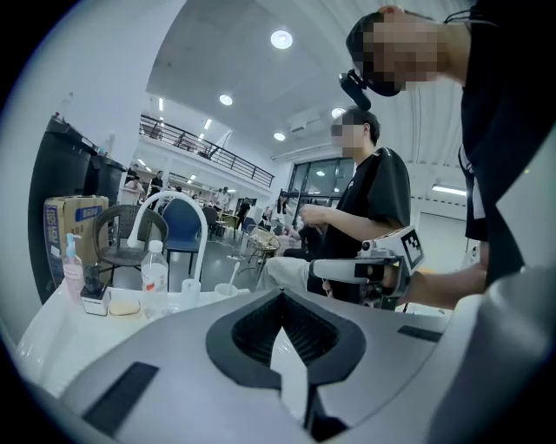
viewer distance to pixel (244, 123): 5.1m
pixel (254, 160) depth value: 6.4m
depth at pixel (194, 217): 1.3m
deeper object, pixel (173, 262) vs pixel (292, 119): pixel (292, 119)
pixel (254, 158) vs pixel (384, 284) nearer: pixel (384, 284)
measured distance pixel (384, 284) to pixel (194, 217): 1.6m
